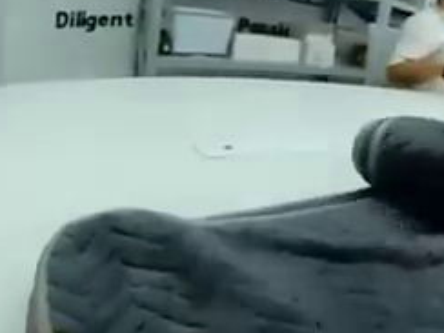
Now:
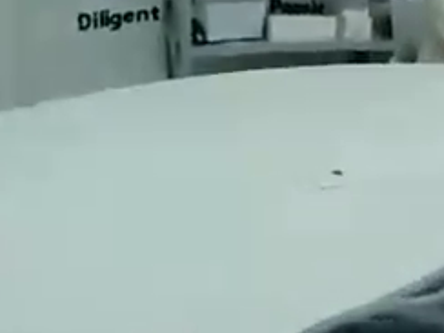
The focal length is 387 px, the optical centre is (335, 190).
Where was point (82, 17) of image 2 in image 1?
[60, 15]
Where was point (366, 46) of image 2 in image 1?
[328, 72]
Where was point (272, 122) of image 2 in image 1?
[195, 113]
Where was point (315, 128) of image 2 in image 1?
[229, 119]
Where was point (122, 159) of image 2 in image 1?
[65, 127]
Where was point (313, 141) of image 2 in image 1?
[222, 127]
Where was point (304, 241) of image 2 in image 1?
[177, 183]
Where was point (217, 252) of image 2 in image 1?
[111, 183]
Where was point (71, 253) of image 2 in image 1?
[9, 177]
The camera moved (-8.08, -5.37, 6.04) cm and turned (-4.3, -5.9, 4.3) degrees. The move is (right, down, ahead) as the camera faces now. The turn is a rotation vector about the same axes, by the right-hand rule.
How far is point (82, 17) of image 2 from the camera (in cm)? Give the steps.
Same point in image 1: (60, 15)
Lens distortion: too large to triangulate
Depth ≈ 176.6 cm
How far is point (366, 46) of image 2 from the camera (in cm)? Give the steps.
Same point in image 1: (328, 72)
Lens distortion: too large to triangulate
Depth ≈ 235.9 cm
